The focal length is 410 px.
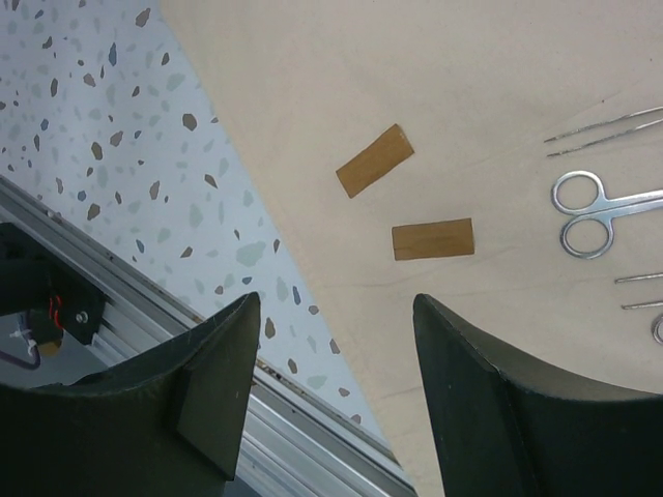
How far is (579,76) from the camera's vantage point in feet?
0.783

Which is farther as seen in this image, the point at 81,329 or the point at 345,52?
the point at 81,329

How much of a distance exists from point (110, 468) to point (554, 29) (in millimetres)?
295

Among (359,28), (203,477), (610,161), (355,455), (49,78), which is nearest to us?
(203,477)

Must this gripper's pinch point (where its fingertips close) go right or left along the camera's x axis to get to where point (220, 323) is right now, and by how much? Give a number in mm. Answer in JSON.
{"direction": "left", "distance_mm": 31}

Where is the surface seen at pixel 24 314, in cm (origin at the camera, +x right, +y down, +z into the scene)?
(-40.8, 7.7, 52.0)

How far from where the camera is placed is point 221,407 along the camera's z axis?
0.101 meters

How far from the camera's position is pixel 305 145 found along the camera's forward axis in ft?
1.058

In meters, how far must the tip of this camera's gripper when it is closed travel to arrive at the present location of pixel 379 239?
0.162

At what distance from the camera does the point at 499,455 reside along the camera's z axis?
7.1 cm

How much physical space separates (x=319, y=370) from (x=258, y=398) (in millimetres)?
76

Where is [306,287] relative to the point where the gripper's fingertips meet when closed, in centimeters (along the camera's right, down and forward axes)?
(-2.7, 0.9, 19.2)

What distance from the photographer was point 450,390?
4.01 inches

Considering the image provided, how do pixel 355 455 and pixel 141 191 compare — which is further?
pixel 141 191

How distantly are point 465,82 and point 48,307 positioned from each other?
507 millimetres

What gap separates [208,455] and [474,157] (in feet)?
0.790

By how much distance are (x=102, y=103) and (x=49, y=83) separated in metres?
0.093

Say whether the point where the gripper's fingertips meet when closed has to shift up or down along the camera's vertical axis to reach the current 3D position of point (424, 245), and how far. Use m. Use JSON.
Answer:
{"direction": "up", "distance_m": 0.024}

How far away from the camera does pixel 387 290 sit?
307 millimetres

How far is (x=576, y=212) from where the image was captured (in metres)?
0.248

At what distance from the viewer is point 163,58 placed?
0.378 metres

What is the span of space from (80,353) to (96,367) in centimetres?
3.1

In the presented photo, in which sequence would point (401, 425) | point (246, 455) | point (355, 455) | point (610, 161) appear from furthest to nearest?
point (246, 455)
point (355, 455)
point (401, 425)
point (610, 161)

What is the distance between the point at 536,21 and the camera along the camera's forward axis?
0.245 metres

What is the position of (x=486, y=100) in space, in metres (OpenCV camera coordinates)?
(0.095, -0.100, 0.262)

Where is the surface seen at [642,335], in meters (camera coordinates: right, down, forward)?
(0.181, 0.049, 0.241)

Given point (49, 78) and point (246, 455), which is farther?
point (49, 78)
